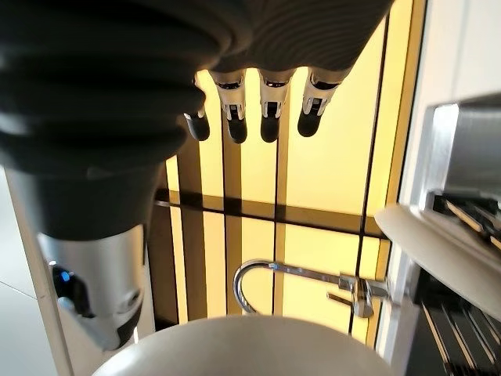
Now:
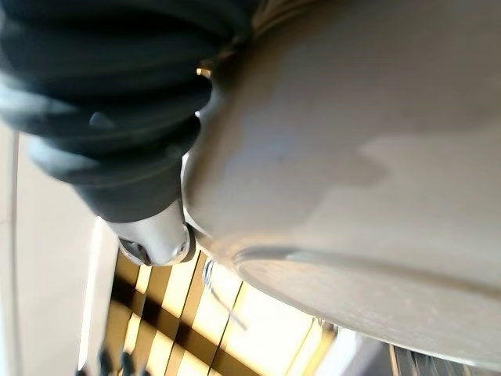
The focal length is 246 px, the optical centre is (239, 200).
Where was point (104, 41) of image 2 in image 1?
on the gripper
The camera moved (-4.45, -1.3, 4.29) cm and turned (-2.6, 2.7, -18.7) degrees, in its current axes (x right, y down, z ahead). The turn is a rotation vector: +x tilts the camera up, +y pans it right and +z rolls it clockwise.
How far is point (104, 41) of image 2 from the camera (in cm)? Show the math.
In image 1: it moves with the camera, so can't triangulate
Depth ≈ 4.7 cm
